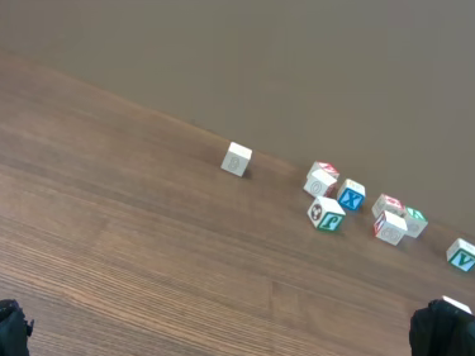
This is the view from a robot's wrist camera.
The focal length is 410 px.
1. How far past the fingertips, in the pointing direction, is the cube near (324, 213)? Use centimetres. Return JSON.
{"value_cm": 35.8}
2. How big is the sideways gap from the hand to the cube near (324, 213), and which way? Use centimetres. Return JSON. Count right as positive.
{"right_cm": 11.7}
